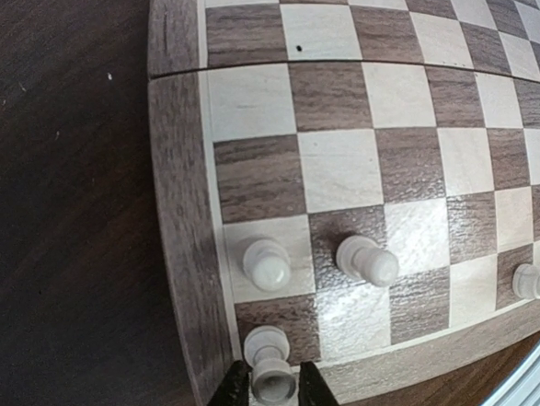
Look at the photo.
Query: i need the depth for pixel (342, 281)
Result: 11.2 cm
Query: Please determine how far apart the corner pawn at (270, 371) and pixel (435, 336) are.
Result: 8.1 cm
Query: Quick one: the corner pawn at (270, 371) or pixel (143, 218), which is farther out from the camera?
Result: pixel (143, 218)
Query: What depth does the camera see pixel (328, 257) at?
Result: 11.2 cm
